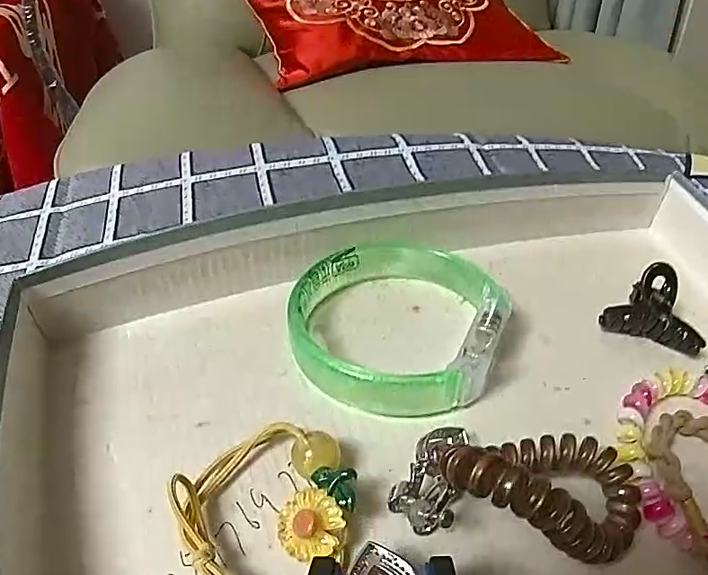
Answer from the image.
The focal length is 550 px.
Of the two, point 160,473 and point 66,52, which one is farther back? Format: JSON -> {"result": "point 66,52"}
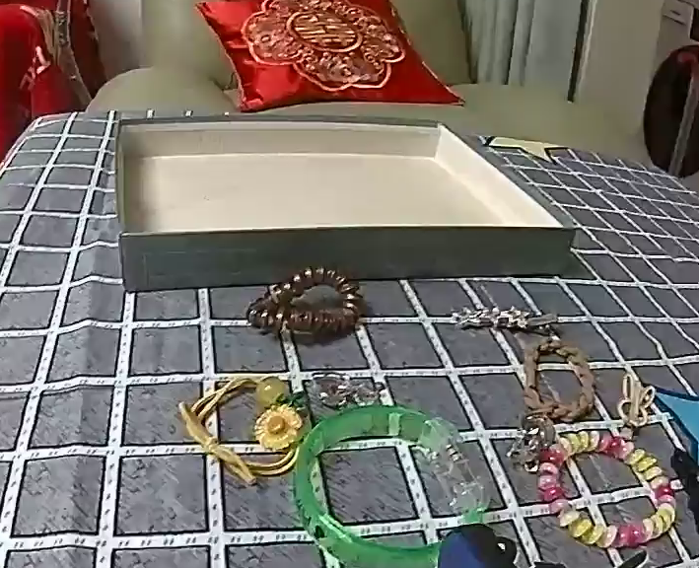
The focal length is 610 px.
Of the two, point 253,192 and point 130,83, which one is farther back? Format: JSON -> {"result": "point 130,83"}
